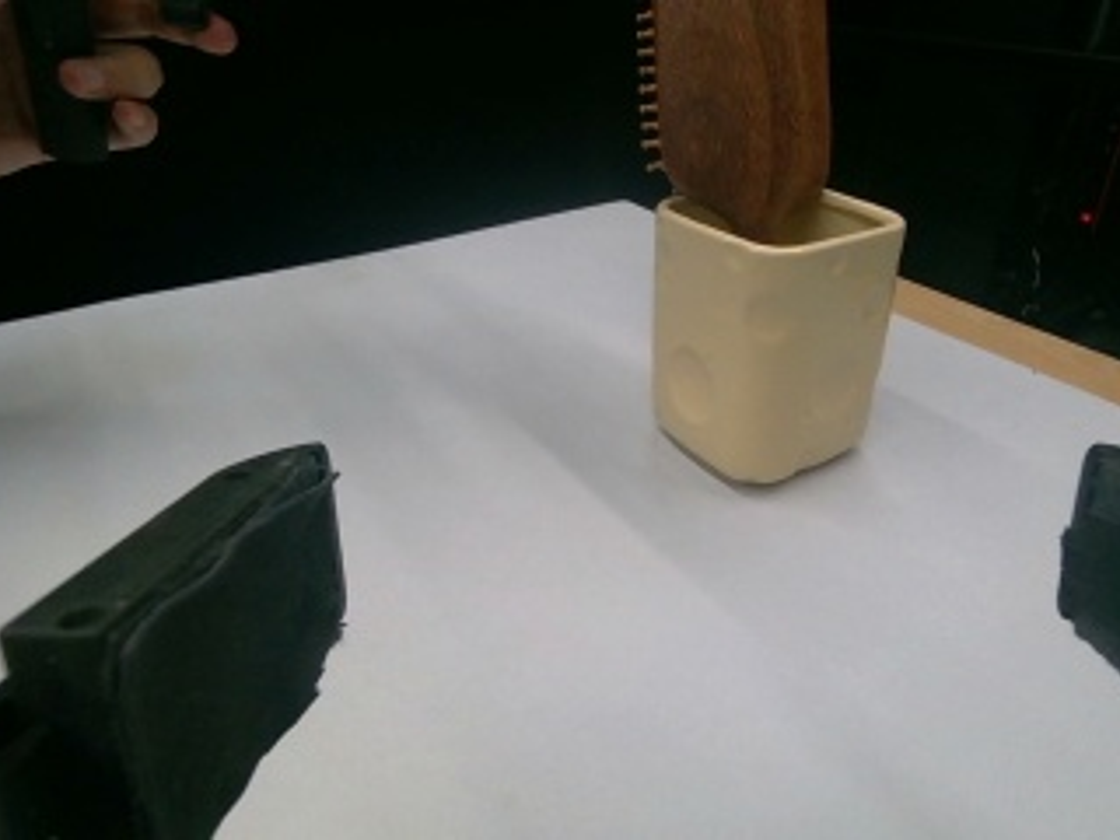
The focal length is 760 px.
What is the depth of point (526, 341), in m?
0.45
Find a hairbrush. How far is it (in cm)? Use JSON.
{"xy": [733, 54], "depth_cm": 27.5}
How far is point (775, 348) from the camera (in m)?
0.29
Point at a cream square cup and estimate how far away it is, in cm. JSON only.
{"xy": [768, 309], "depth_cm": 28.1}
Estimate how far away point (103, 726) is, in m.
0.06
